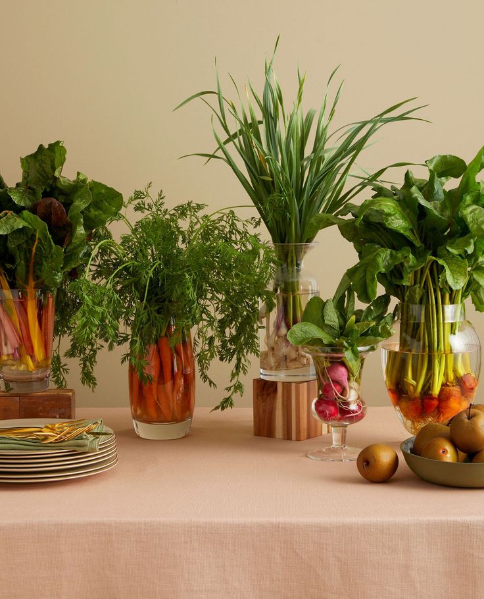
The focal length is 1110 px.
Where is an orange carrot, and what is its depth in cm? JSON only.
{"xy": [154, 382], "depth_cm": 201.1}
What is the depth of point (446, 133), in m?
2.729
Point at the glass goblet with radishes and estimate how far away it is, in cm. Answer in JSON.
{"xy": [340, 359], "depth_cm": 189.7}
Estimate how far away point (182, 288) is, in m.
1.945
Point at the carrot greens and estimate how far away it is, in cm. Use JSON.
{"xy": [173, 292], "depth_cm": 195.4}
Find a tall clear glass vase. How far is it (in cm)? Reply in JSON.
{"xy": [287, 316], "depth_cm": 205.1}
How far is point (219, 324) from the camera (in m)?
2.045
